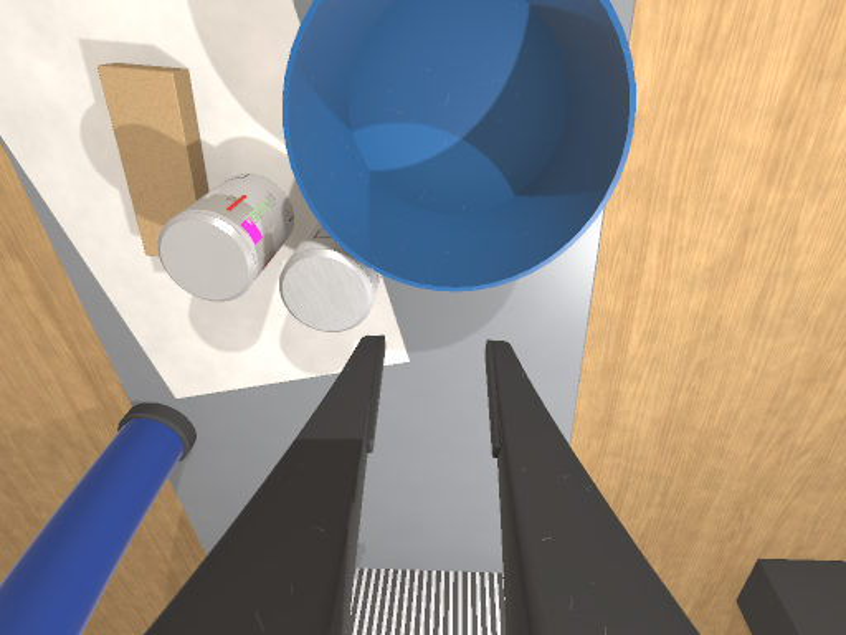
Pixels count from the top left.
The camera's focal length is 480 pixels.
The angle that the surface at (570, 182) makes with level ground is 81 deg.
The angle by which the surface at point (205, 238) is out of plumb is 90 deg.
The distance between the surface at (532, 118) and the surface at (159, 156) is 12in.
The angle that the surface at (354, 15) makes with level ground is 80 deg.
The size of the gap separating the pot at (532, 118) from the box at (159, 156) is 5in.
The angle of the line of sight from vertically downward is 32 deg.
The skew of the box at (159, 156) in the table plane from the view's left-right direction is 86 deg.
